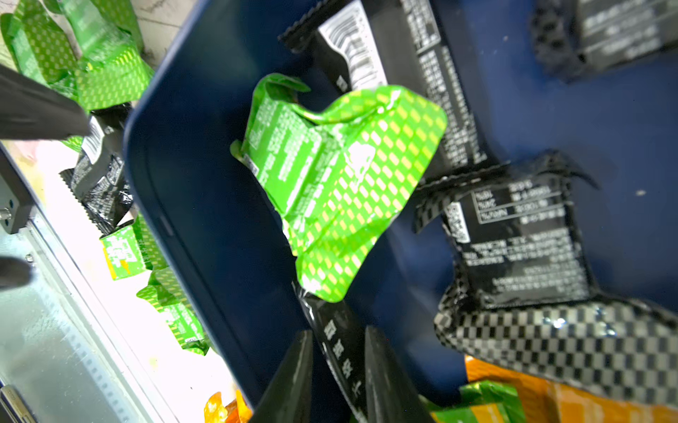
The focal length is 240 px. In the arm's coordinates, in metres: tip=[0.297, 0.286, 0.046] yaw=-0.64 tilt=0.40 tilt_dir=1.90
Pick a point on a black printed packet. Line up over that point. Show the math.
Black printed packet: pixel (345, 363)
Spot straight below the gripper: (337, 343)
Gap right in the picture ~ 0.004 m
Gap up in the picture ~ -0.004 m
Picture right, in the arm's axes = (cos(yaw), sin(yaw)) = (cos(-0.64), sin(-0.64)) = (0.802, -0.597)
Picture up, in the arm's axes = (-sin(yaw), cos(yaw)) = (0.597, 0.802)
Move = gap right * picture right + gap up * picture up = 0.004 * (0.802, -0.597) + (-0.004) * (0.597, 0.802) = (0.001, -0.006) m
Goal = tip + move = (0.297, 0.286) + (0.001, -0.006) = (0.298, 0.280) m
Distance to move = sqrt(0.001**2 + (-0.006)**2) = 0.006 m
Lined up before the move (within 0.02 m)? 0.006 < 0.02, so yes
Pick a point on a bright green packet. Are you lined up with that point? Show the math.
Bright green packet: pixel (340, 183)
Spot straight below the gripper: (337, 343)
Gap right in the picture ~ 0.001 m
Gap up in the picture ~ 0.061 m
Picture right, in the arm's axes = (cos(yaw), sin(yaw)) = (cos(-0.64), sin(-0.64)) = (0.802, -0.597)
Picture up, in the arm's axes = (-sin(yaw), cos(yaw)) = (0.597, 0.802)
Move = gap right * picture right + gap up * picture up = 0.001 * (0.802, -0.597) + 0.061 * (0.597, 0.802) = (0.037, 0.048) m
Goal = tip + move = (0.297, 0.286) + (0.037, 0.048) = (0.334, 0.334) m
Distance to move = sqrt(0.037**2 + 0.048**2) = 0.061 m
Lined up (within 0.02 m)? 0.061 >= 0.02, so no
